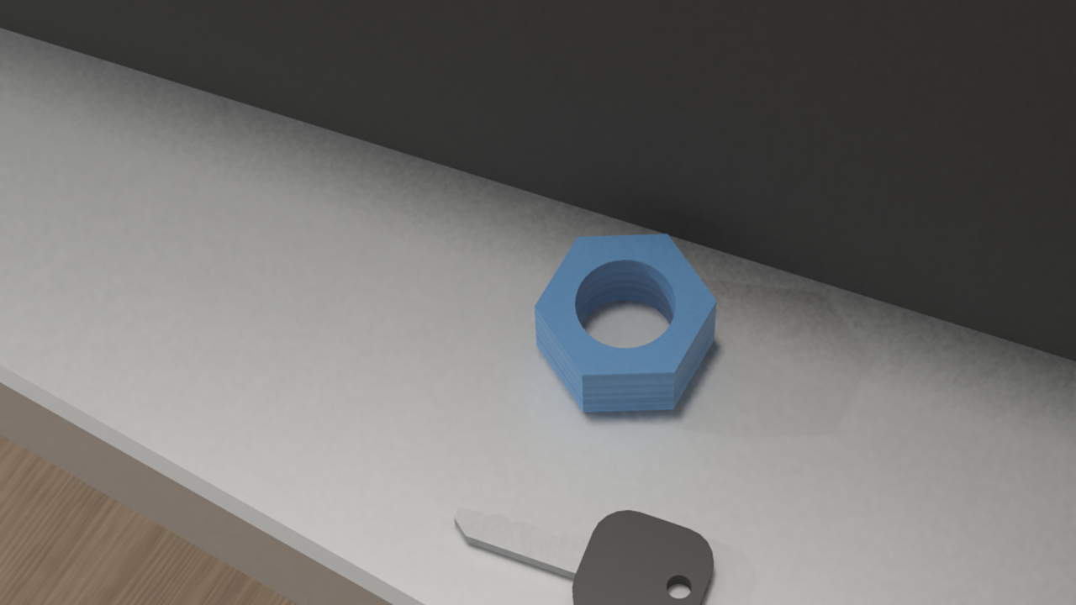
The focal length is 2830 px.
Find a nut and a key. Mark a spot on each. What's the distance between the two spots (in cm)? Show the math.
Nut: at (619, 279), depth ≈ 46.9 cm
Key: at (605, 559), depth ≈ 44.8 cm
Gap in the image plane ≈ 4.5 cm
Depth gap = 46.9 − 44.8 = 2.1 cm
Distance = √(gap in the image plane² + depth gap²) = √(4.5² + 2.1²) = 5.0 cm
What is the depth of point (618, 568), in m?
0.448
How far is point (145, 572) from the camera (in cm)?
146.0
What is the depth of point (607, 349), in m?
0.455
